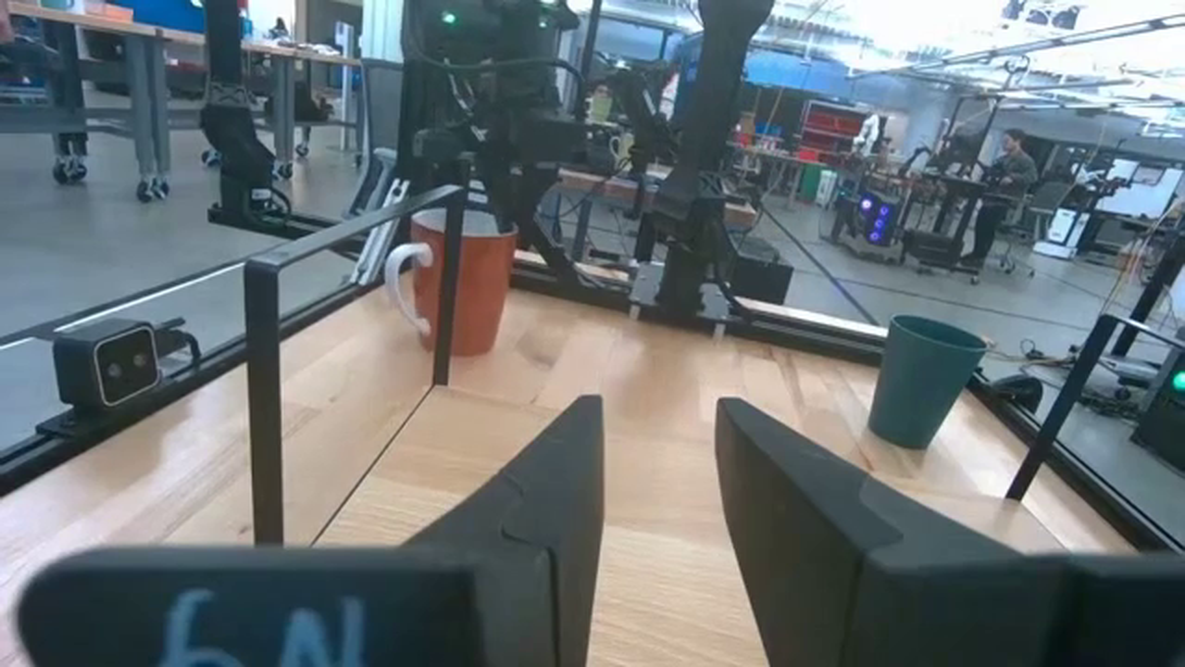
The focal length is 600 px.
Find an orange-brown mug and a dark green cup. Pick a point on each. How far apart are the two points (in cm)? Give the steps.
Orange-brown mug: pixel (487, 243), depth ≈ 51.1 cm
Dark green cup: pixel (932, 351), depth ≈ 50.6 cm
Offset in the image plane ≈ 38.7 cm
Depth offset = 51.1 - 50.6 = 0.5 cm
Distance = sqrt(offset in the image plane^2 + depth offset^2) = sqrt(38.7^2 + 0.5^2) = 38.7 cm
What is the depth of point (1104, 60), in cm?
407.5
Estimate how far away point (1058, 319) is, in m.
4.121
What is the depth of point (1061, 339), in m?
3.894
